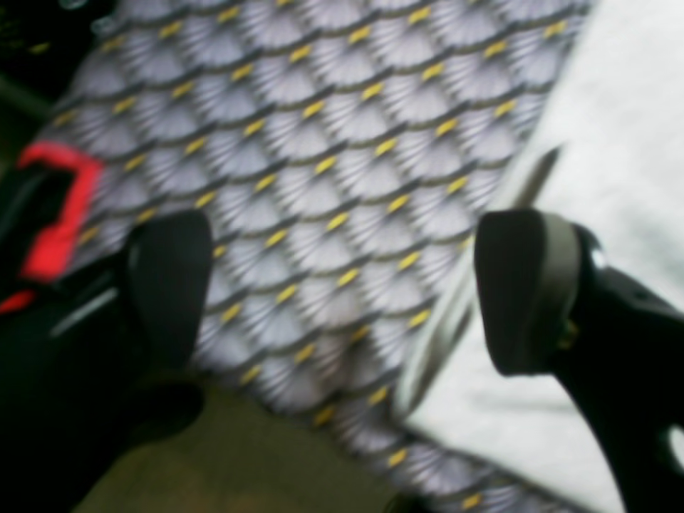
Question: Is the point at [169, 259] or is the point at [47, 169] the farther one from the camera? Answer in a sentence.
Answer: It's the point at [47, 169].

Question: Depth of the point at [134, 86] from the viewer? Measure in inches. Answer in a sentence.
Answer: The depth is 7.1 inches.

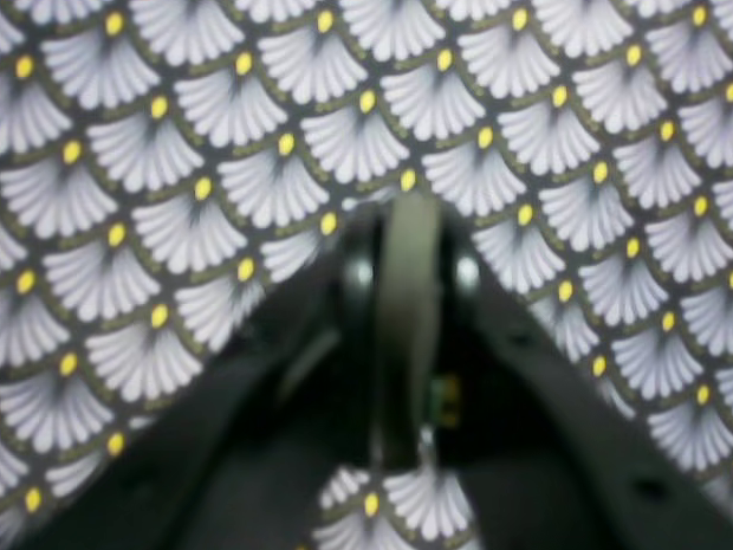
Question: Is the point at [374, 256] or is the point at [679, 114] the farther one from the camera? Answer in a sentence.
Answer: It's the point at [679, 114].

Question: Depth of the point at [175, 461] from the viewer? Measure in inches. Answer in a sentence.
Answer: The depth is 2.6 inches.

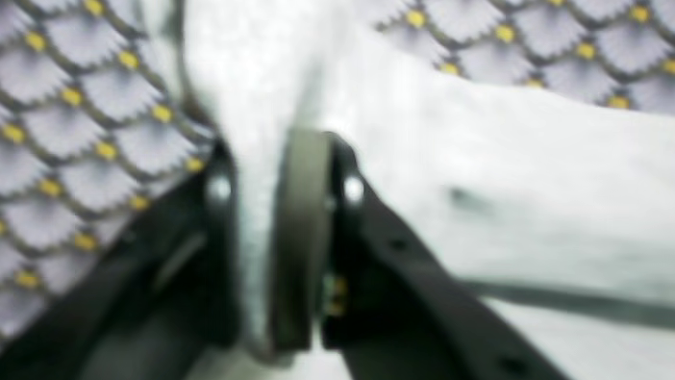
Question: Depth of the point at [457, 87] from the viewer? Measure in inches. Answer in a sentence.
Answer: The depth is 9.1 inches.

